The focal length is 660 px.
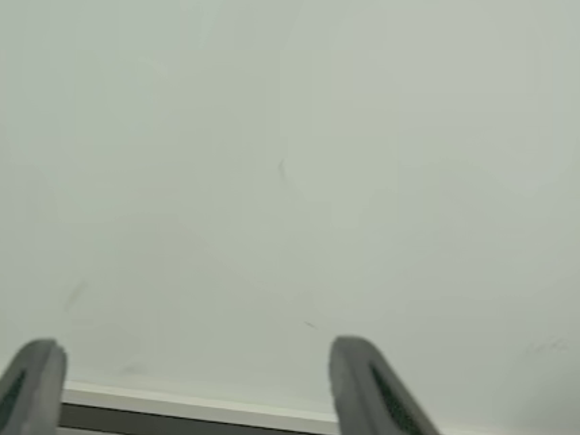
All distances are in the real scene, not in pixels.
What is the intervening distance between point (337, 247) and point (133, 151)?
0.800 ft

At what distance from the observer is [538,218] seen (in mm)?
762

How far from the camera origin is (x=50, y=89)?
628 mm

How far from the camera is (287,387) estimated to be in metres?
0.802

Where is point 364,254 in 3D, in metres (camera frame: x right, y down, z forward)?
(0.080, 0.043, 0.747)

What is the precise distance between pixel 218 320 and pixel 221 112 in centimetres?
23.8

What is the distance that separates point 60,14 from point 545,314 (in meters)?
0.626

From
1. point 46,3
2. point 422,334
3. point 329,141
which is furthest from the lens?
point 422,334

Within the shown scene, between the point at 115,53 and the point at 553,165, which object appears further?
the point at 553,165

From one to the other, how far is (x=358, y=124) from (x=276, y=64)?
4.09 inches

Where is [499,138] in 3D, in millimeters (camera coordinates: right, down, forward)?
(209, -77, 721)

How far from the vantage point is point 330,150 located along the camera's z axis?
0.697 metres

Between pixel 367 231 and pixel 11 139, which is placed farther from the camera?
pixel 367 231

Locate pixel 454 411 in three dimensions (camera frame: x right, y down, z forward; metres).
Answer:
(0.209, 0.247, 0.850)

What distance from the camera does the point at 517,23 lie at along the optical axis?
0.680 meters

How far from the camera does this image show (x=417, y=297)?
779mm

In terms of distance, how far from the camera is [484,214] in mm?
752

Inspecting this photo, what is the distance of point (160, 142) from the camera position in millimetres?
665

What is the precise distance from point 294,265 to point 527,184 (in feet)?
0.843

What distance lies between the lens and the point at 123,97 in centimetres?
64.3

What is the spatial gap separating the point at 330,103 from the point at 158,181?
187mm

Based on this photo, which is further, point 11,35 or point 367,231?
point 367,231

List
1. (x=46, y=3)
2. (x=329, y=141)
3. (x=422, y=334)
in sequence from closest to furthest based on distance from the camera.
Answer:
(x=46, y=3), (x=329, y=141), (x=422, y=334)
